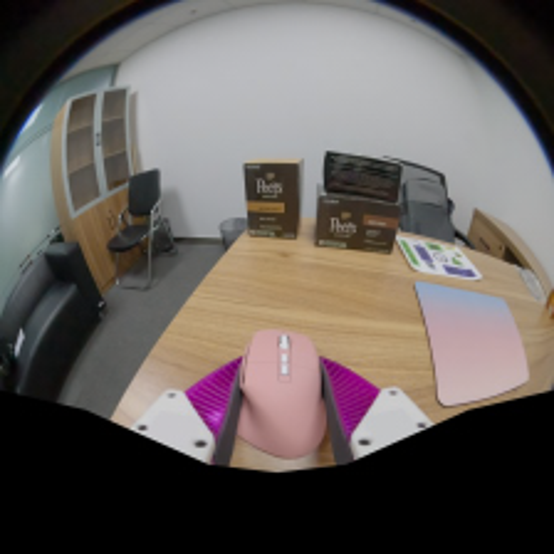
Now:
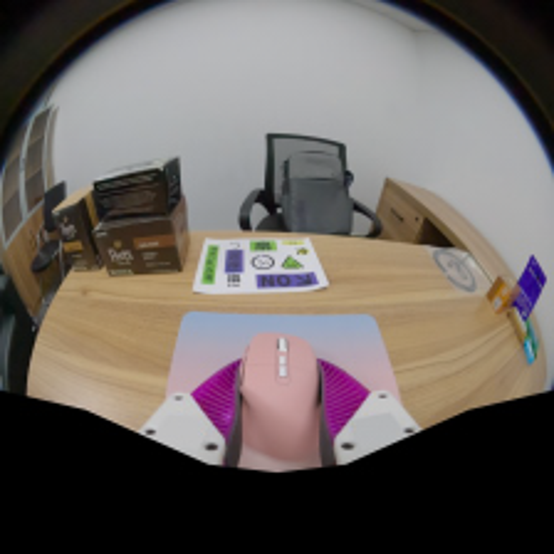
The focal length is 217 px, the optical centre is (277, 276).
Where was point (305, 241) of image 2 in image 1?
[456, 249]
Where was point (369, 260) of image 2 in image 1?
[492, 268]
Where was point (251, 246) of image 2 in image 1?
[427, 245]
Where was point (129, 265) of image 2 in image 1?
[346, 238]
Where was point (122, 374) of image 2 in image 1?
[381, 326]
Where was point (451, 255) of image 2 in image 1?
[527, 274]
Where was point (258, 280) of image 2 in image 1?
[444, 269]
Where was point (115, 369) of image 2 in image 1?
[370, 322]
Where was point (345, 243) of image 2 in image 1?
[476, 255]
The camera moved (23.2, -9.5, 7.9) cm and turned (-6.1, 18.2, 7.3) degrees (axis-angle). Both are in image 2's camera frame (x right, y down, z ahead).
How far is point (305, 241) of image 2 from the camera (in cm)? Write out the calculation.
Same point in image 1: (456, 249)
Lens distortion: too large to triangulate
Depth ≈ 42.1 cm
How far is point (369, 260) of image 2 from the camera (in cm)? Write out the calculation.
Same point in image 1: (492, 268)
Lens distortion: too large to triangulate
Depth ≈ 39.8 cm
